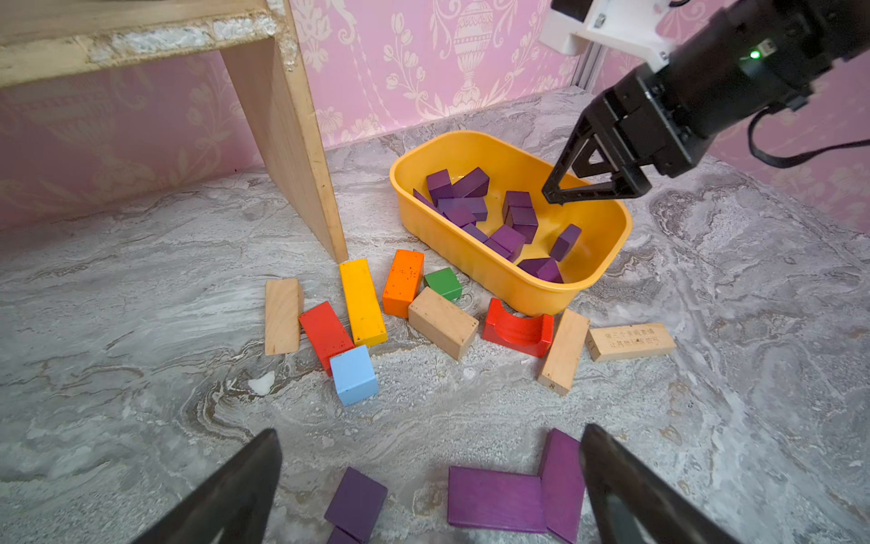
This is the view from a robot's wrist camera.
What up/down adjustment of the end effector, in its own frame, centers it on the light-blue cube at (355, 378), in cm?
It's 9.0 cm down in the gripper's frame.
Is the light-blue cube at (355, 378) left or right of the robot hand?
That's left.
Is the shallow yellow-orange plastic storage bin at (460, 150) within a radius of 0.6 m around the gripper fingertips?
Yes.
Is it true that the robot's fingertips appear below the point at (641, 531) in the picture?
No.
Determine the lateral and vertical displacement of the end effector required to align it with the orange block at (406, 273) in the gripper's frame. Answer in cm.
Move 2.5 cm left and 5.3 cm down.
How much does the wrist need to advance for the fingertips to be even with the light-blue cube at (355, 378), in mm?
Still 111 mm.
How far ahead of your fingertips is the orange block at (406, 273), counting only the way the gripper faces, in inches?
8.0 in.
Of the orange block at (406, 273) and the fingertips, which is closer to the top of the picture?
The orange block at (406, 273) is nearer the top of the picture than the fingertips.
